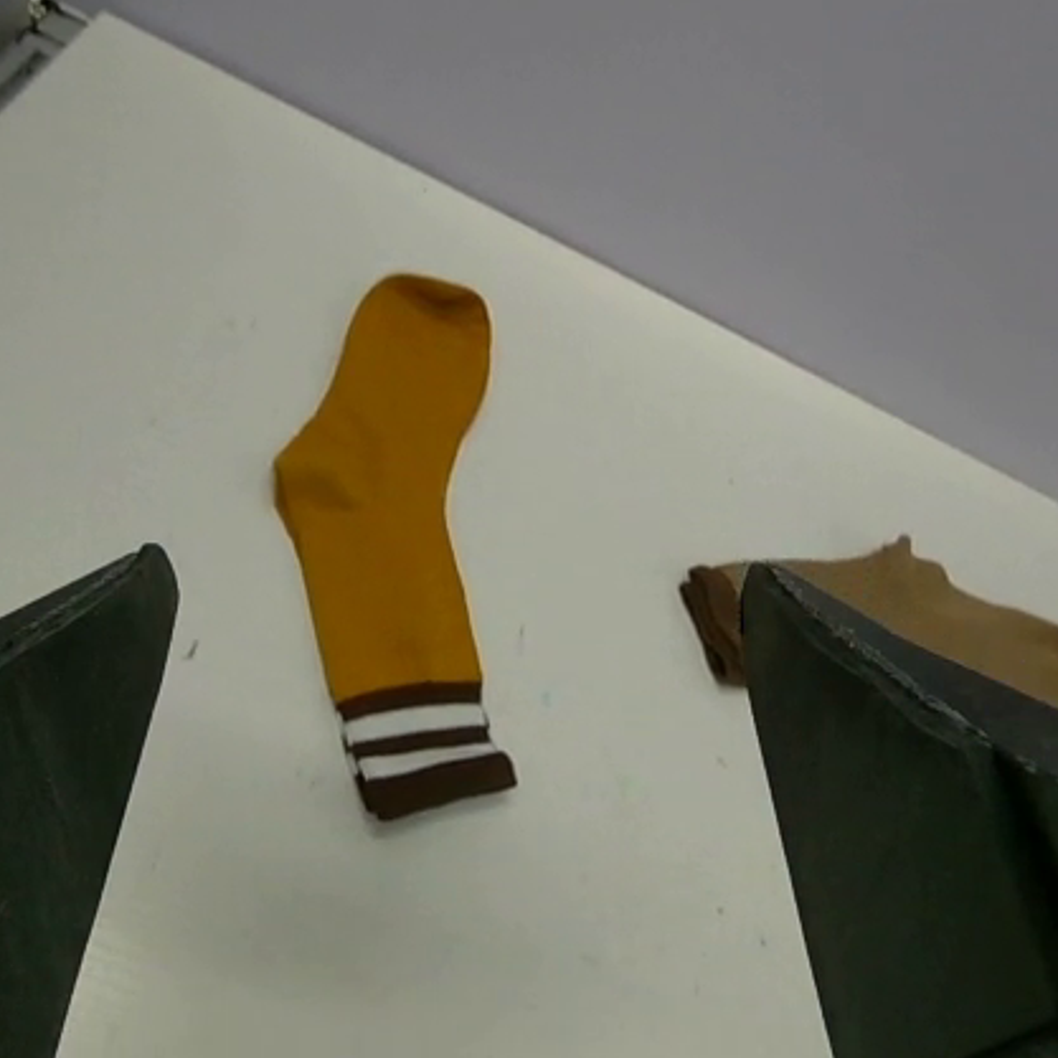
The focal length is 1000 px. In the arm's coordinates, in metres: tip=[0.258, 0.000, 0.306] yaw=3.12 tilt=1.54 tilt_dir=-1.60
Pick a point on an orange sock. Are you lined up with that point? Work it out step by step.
Orange sock: at (364, 475)
Going straight down, the gripper lands at: (134, 956)
Error right in the picture ≈ 0.061 m
Error up in the picture ≈ 0.233 m
Picture right, in the arm's axes = (cos(yaw), sin(yaw)) = (cos(3.12), sin(3.12)) = (-1.000, 0.022)
Picture up, in the arm's axes = (-sin(yaw), cos(yaw)) = (-0.022, -1.000)
Move = error right * picture right + error up * picture up = 0.061 * (-1.000, 0.022) + 0.233 * (-0.022, -1.000) = (-0.066, -0.232) m
New position = tip + move = (0.258, 0.000) + (-0.066, -0.232) = (0.192, -0.232) m
Length of the move = sqrt((-0.066)^2 + (-0.232)^2) = 0.241 m
Lined up (within 0.02 m)? 0.241 >= 0.02, so no
